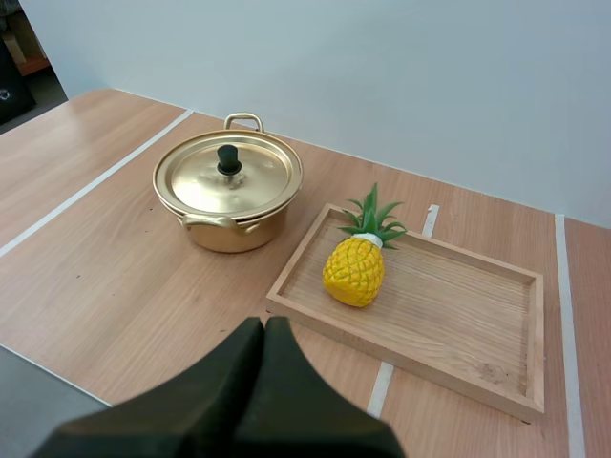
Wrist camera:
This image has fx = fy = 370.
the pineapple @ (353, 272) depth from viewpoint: 347mm
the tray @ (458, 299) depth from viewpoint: 397mm
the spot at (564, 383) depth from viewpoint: 345mm
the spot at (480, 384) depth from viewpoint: 317mm
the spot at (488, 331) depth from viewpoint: 371mm
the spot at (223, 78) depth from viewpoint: 590mm
